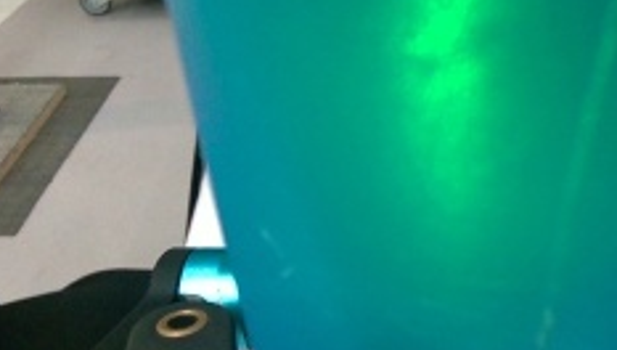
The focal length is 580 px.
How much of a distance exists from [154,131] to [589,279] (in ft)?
6.659

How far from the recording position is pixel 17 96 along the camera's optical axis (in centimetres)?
225.4

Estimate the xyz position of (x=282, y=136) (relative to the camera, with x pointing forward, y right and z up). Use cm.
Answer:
(4.8, -0.2, 0.3)

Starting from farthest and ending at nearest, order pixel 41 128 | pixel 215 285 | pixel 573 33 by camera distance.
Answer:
pixel 41 128
pixel 215 285
pixel 573 33

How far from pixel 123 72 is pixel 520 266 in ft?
7.929

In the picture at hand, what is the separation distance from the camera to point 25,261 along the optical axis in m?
1.612

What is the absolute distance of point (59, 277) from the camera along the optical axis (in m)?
1.553

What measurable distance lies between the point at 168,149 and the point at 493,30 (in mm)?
1925

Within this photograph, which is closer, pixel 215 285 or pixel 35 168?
pixel 215 285

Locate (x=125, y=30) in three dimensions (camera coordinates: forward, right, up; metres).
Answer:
(2.604, -0.759, 0.613)

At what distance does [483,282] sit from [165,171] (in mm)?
1837

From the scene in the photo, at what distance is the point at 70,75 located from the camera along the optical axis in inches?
92.37

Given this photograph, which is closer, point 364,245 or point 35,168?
point 364,245

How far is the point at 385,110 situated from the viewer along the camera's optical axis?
42 millimetres

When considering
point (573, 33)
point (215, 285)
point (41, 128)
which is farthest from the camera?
point (41, 128)

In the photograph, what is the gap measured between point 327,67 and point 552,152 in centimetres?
1.8

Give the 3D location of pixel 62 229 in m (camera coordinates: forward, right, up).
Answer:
(1.687, -0.657, -0.148)

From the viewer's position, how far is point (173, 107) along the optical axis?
2.106m

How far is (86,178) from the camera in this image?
184.4cm

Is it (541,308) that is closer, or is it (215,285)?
(541,308)

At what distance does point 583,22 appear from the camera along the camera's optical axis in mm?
35

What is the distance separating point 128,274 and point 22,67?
2261mm

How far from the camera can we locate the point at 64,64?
241.2cm
